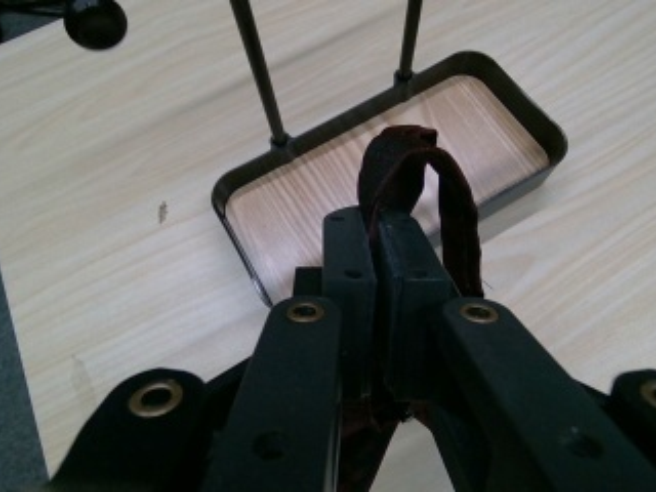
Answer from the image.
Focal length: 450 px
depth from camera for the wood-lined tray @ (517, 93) approx. 27.5 centimeters
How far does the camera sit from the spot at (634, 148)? approx. 28.5 centimeters
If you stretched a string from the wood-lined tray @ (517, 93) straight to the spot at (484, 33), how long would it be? approx. 8.4 centimeters
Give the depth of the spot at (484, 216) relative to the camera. approx. 26.7 centimeters
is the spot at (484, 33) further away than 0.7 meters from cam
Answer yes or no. no
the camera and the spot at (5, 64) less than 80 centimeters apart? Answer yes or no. yes
